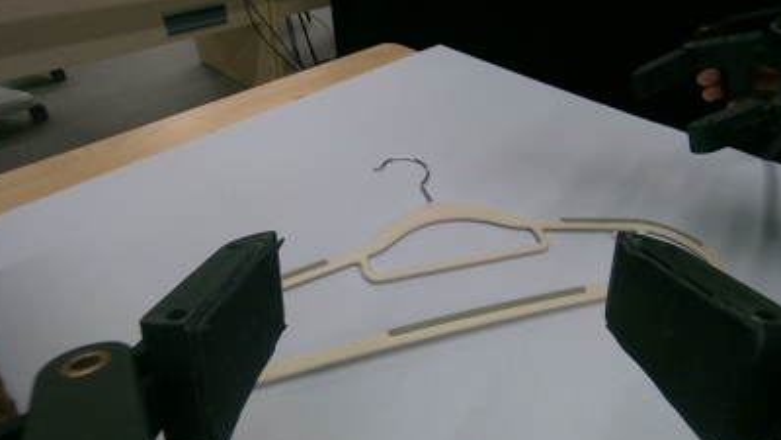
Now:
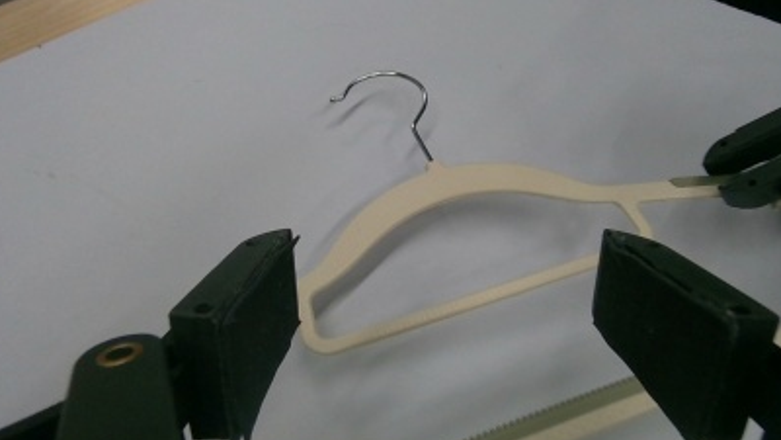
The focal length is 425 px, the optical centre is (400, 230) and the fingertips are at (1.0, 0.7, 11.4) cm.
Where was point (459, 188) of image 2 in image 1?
[447, 211]
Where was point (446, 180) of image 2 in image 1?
[439, 207]
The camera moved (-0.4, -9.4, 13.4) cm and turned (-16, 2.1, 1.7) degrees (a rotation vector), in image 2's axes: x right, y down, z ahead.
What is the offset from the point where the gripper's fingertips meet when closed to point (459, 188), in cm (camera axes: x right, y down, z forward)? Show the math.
In image 1: (447, 211)
Lens distortion: small
Corrected for the turn = (447, 211) rotated by (16, -2.1, -1.7) degrees = (431, 86)
Disparity in y = 86 − 188 = -102 px
Pixels from centre = 86 − 230 = -144 px
Depth = (focal length × move down − pixels from centre × move ahead) ÷ disparity = (425 × (-9.4) − (-144) × 13.4) ÷ (-102) = (-3995 − (-1929.6)) ÷ (-102) = -2065.4 ÷ (-102) = 20.2 cm
Right of the camera = (x − centre x) × depth ÷ focal length = (459 − 400) × 20.2 ÷ 425 = 2.8 cm
Down from the camera = (y − centre y) × depth ÷ focal length = (188 − 230) × 20.2 ÷ 425 = -2.0 cm
Offset = (right, down, depth) − fingertips = (2.8, -2.0, 20.2) − (1.0, 0.7, 11.4) = (1.8, -2.7, 8.8) cm
If I closed now, would that point be between the fingertips? no
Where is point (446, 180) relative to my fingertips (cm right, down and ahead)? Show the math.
In image 1: (439, 207)
Lens distortion: small
Corrected for the turn = (439, 207) rotated by (16, -2.1, -1.7) degrees = (422, 82)
Disparity in y = 82 − 180 = -98 px
Pixels from centre = 82 − 230 = -148 px
Depth = (focal length × move down − pixels from centre × move ahead) ÷ disparity = (425 × (-9.4) − (-148) × 13.4) ÷ (-98) = (-3995 − (-1983.2)) ÷ (-98) = -2011.8 ÷ (-98) = 20.5 cm
Right of the camera = (x − centre x) × depth ÷ focal length = (446 − 400) × 20.5 ÷ 425 = 2.2 cm
Down from the camera = (y − centre y) × depth ÷ focal length = (180 − 230) × 20.5 ÷ 425 = -2.4 cm
Offset = (right, down, depth) − fingertips = (2.2, -2.4, 20.5) − (1.0, 0.7, 11.4) = (1.2, -3.1, 9.1) cm
If I closed now, would that point be between the fingertips? no
